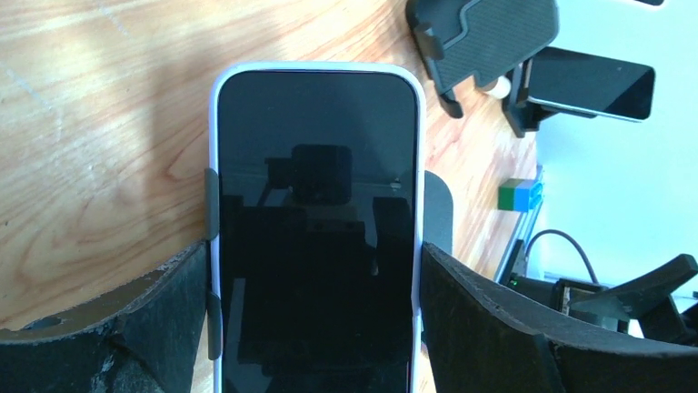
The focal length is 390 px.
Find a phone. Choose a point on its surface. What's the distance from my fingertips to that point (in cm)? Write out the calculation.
Where the fingertips would meet: pixel (316, 248), depth ≈ 14.9 cm
Phone: pixel (316, 129), depth ≈ 13.7 cm
Ahead = object depth - fingertip depth = 13.7 - 14.9 = -1.2 cm
Right of the fingertips ≈ 0.0 cm
Down from the fingertips ≈ -4.3 cm
Straight-line distance = √(ahead² + right² + down²) = √((-1.2)² + 0.0² + (-4.3)²) = 4.5 cm
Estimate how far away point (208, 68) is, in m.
0.158
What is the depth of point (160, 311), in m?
0.091
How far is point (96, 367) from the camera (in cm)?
6.4
